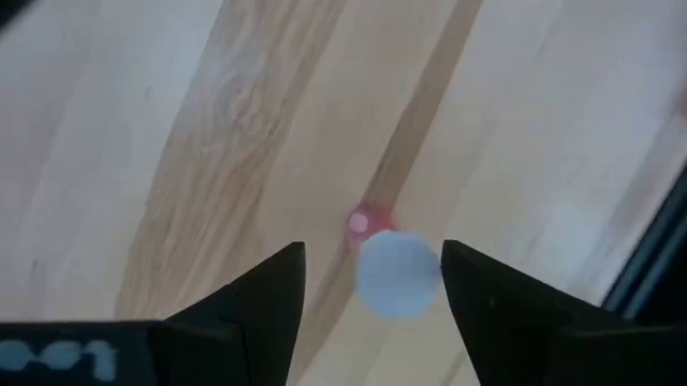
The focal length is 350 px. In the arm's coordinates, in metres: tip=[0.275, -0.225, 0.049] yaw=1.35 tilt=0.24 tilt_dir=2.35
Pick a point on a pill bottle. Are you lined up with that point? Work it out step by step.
Pill bottle: at (396, 267)
Where the gripper would land: (377, 256)
Offset right in the picture ≈ 0.006 m
Offset up in the picture ≈ -0.004 m
Picture right, in the arm's axes = (cos(yaw), sin(yaw)) = (cos(1.35), sin(1.35)) = (0.219, 0.976)
Picture up, in the arm's axes = (-sin(yaw), cos(yaw)) = (-0.976, 0.219)
Move = offset right × picture right + offset up × picture up = 0.006 × (0.219, 0.976) + (-0.004) × (-0.976, 0.219) = (0.005, 0.005) m
New position = tip + move = (0.275, -0.225) + (0.005, 0.005) = (0.280, -0.220) m
Distance to move = √(0.005² + 0.005²) = 0.007 m
Lined up (within 0.02 m)? 0.007 < 0.02, so yes
